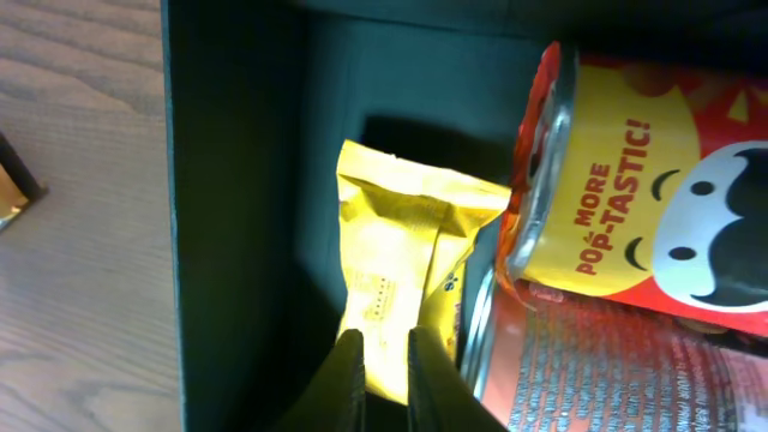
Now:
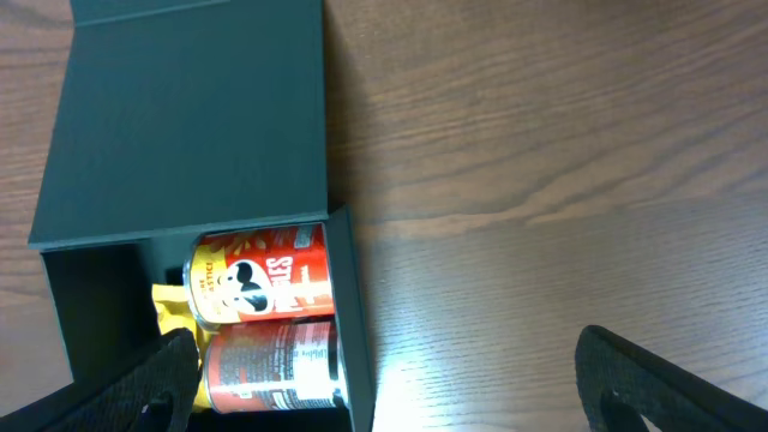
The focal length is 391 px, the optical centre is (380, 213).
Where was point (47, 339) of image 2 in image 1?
[128, 181]
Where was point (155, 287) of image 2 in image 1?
[348, 147]
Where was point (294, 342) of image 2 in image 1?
[737, 402]
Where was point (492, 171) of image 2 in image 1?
out of view
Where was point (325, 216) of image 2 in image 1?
out of view
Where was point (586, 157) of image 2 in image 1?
out of view
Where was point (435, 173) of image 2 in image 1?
out of view
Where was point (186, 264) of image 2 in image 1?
[556, 107]
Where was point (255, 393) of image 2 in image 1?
out of view
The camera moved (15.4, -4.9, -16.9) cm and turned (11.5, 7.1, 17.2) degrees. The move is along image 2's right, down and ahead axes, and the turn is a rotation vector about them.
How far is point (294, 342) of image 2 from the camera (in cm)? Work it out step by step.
Match in image 1: (737, 402)
Lens distortion: small
Without the rotation = (737, 402) rotated by (-11.5, -7.1, -17.2) degrees = (732, 370)
Shift in x = 732 − 294 = 438 px
Pixels from centre = 732 − 380 = 352 px
Depth = (focal length × move right − pixels from centre × move ahead) ÷ shift = (391 × 15.4 − 352 × (-16.9)) ÷ 438 = (6021.4 − (-5948.8)) ÷ 438 = 11970.2 ÷ 438 = 27.3 cm
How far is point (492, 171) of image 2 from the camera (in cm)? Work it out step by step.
Match in image 1: out of view, so can't triangulate
Estimated depth ≈ 30.1 cm
